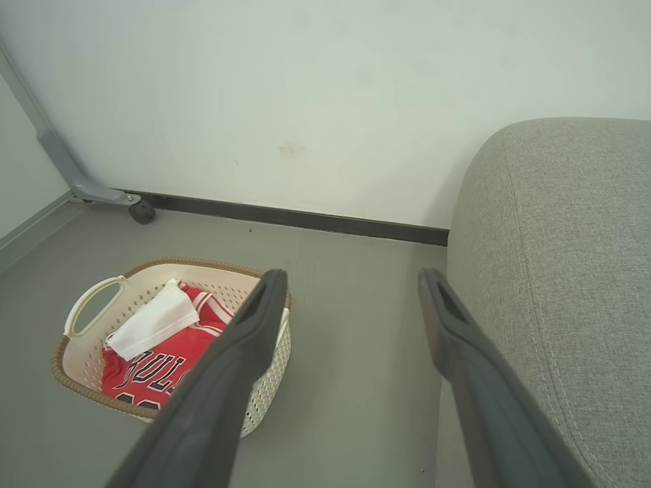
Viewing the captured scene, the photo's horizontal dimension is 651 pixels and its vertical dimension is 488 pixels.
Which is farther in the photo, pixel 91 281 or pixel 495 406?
pixel 91 281

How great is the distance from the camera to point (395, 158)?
2.140ft

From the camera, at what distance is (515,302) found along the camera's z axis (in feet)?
0.811

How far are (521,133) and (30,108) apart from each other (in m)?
1.059

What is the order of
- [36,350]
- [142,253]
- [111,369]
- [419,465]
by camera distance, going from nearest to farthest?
[419,465] → [111,369] → [36,350] → [142,253]

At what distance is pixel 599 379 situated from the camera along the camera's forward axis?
174 millimetres

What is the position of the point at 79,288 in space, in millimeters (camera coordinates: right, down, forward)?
(-539, 99, 780)

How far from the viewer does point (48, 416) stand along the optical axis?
0.561 m

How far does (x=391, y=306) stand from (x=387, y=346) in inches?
3.50

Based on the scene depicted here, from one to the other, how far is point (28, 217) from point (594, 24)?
3.935 ft

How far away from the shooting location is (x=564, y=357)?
194mm

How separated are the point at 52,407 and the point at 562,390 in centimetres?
74.2

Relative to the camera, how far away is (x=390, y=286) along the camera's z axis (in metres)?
0.675

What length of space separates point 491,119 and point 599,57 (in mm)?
162

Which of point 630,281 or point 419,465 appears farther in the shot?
point 419,465

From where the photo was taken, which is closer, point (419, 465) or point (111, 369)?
point (419, 465)

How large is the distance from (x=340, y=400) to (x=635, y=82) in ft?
2.109

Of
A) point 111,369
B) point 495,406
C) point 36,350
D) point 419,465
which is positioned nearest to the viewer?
point 495,406

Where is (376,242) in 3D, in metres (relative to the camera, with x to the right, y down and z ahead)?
(0.120, -0.003, 0.779)

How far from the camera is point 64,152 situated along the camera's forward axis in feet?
3.028

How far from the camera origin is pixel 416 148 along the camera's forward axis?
0.623 m

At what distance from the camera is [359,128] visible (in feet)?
2.104

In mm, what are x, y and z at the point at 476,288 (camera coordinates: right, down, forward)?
(148, 43, 312)
